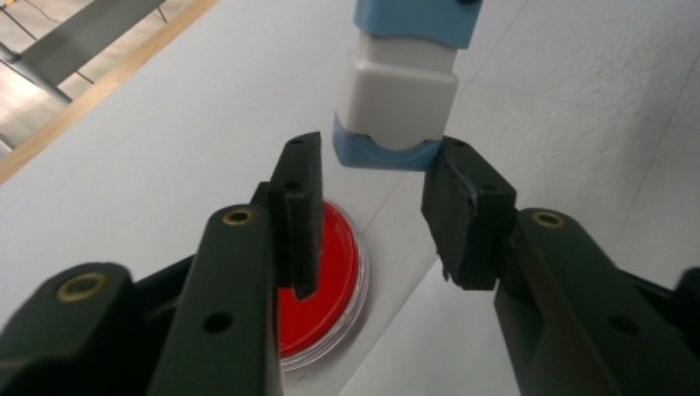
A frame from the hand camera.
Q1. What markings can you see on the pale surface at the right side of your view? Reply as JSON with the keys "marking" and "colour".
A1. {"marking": "thin straight lines", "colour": "grey"}

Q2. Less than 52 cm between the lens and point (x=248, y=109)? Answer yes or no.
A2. yes

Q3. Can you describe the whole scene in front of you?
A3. My two dark gripper fingers reach in over a pale work surface, with a blue-and-white object near the tip of the right one. Below them lies a round red item with a clear rim, partly hidden by the left finger. A wooden edge and part of the floor show in the top left corner.

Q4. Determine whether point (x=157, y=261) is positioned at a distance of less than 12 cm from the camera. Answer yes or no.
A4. no

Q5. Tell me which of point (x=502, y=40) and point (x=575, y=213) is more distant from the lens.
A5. point (x=502, y=40)

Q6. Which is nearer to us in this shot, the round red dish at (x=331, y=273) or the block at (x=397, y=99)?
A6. the block

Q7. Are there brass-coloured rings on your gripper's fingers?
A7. Yes, there are.

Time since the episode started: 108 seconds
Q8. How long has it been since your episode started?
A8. It has been 108 seconds since the episode started.

